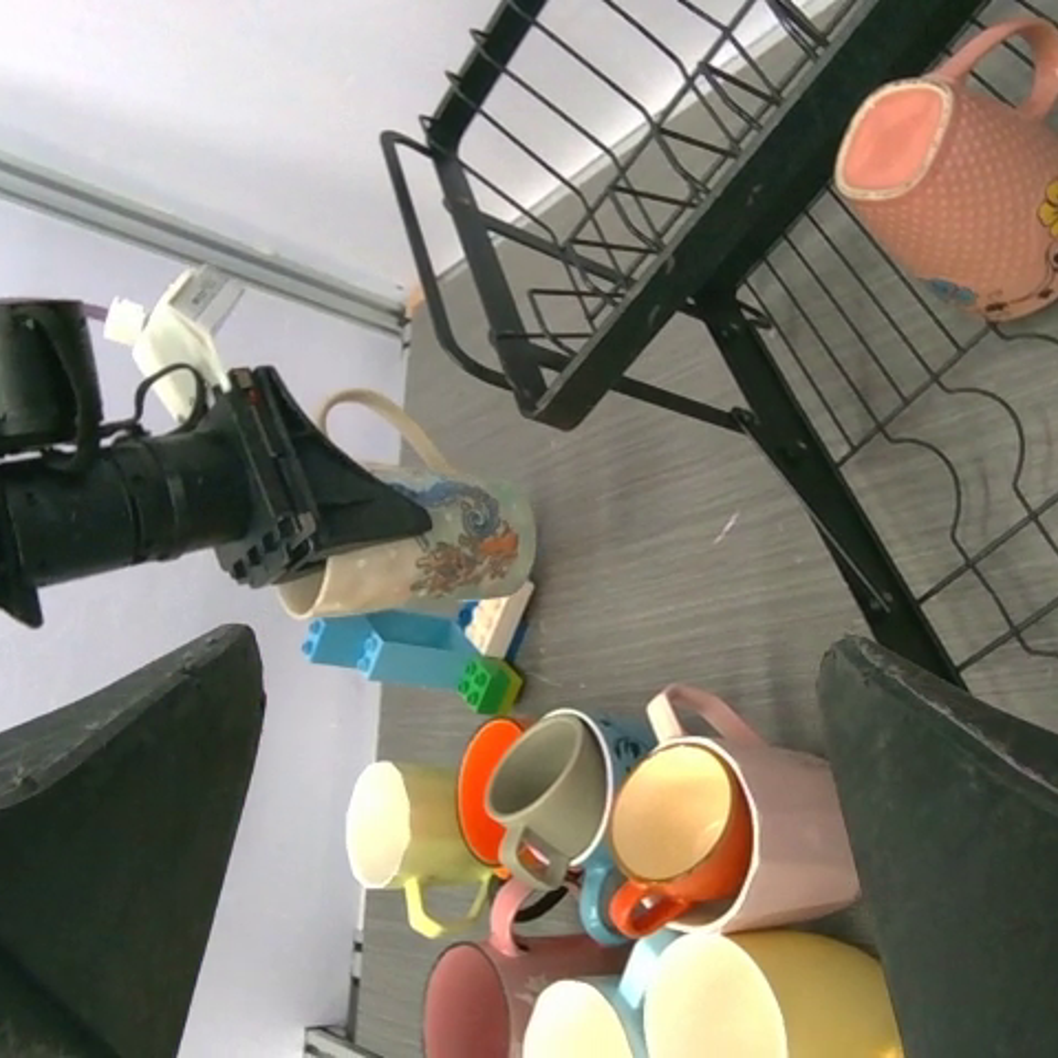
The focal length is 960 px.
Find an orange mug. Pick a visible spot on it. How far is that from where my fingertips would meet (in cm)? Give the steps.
Where the fingertips would meet: pixel (537, 656), depth ≈ 14.9 cm
Orange mug: pixel (682, 836), depth ≈ 40.3 cm
Forward = object depth − fingertip depth = 40.3 − 14.9 = 25.4 cm
Right of the fingertips ≈ 5.6 cm
Down from the fingertips ≈ 10.7 cm
Total distance = √(forward² + right² + down²) = √(25.4² + 5.6² + 10.7²) = 28.1 cm
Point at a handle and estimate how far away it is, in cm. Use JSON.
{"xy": [975, 49], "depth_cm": 39.1}
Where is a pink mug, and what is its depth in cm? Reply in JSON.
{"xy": [975, 192], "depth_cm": 37.4}
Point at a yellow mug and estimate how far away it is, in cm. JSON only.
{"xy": [408, 854], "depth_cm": 59.9}
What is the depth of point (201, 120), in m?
0.78
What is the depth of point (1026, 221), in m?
0.39
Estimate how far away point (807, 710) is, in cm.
51.5
